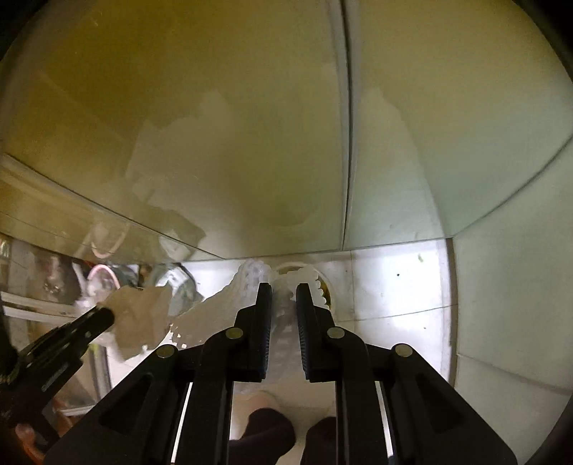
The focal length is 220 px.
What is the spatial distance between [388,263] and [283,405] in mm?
528

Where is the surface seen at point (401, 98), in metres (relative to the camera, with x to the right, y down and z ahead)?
(0.083, -0.095, 0.115)

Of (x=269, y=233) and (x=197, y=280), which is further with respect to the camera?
(x=197, y=280)

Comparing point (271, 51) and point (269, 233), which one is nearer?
point (271, 51)

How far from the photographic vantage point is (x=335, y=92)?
0.386 ft

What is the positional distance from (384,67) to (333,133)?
0.239ft

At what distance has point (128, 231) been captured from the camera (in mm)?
361

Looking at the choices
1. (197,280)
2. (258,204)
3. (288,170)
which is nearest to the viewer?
(288,170)

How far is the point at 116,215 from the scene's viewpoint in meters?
0.28

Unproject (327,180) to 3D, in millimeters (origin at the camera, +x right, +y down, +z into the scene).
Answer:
(49, -59, 233)

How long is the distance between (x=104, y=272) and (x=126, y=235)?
18.13 inches

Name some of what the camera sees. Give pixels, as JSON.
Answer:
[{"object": "paper", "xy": [141, 318]}, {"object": "white foam net", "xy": [214, 315]}]

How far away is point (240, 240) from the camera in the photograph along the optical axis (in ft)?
1.49

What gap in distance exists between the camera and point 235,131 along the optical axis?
0.15 meters

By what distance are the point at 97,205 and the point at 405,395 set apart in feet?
1.24

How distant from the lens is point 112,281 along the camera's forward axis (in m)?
0.64

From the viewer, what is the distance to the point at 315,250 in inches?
22.96

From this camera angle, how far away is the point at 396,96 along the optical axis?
0.375 feet
